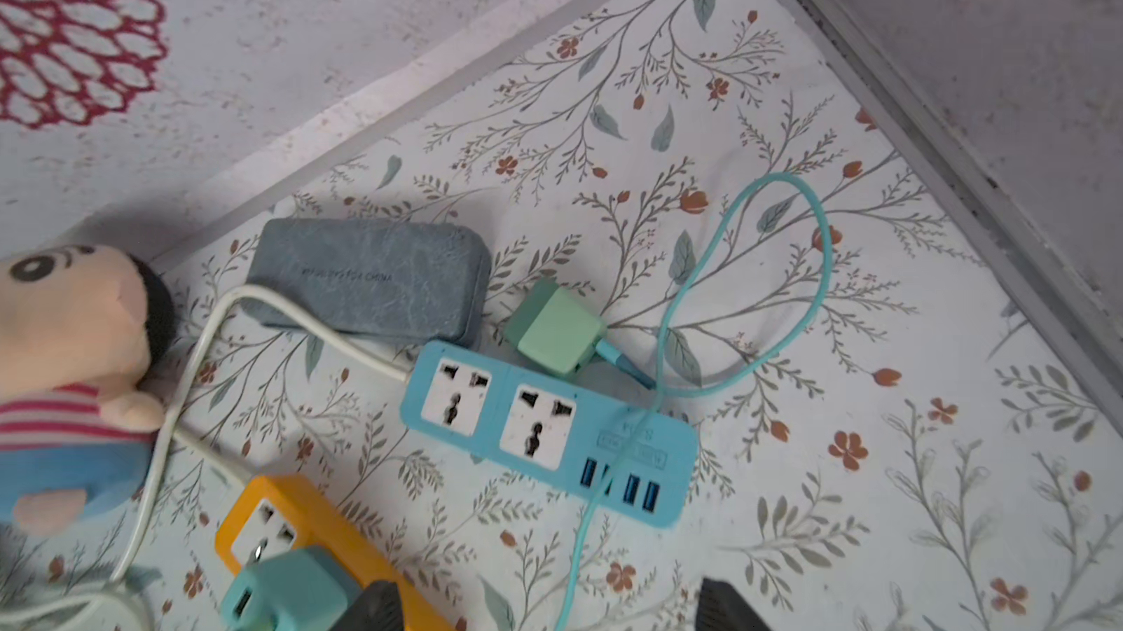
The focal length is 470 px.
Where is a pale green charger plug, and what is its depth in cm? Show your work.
Pixel: (557, 332)
Opposite edges: (562, 377), (604, 322)
Span in pixels = sqrt((604 - 562)^2 + (377 - 322)^2) = 69 px
True span ≈ 3.6 cm
Distance = focal length * true span / span in pixels = 470 * 3.6 / 69 = 24.5 cm
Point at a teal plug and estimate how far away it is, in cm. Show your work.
Pixel: (295, 592)
Opposite edges: (257, 627), (331, 556)
Span in pixels = sqrt((331 - 257)^2 + (627 - 556)^2) = 103 px
True span ≈ 4.7 cm
Distance = focal length * true span / span in pixels = 470 * 4.7 / 103 = 21.4 cm
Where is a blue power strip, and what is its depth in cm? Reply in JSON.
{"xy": [524, 419], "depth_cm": 24.8}
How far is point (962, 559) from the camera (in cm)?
21.2
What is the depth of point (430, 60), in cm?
37.5
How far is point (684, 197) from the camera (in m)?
0.287
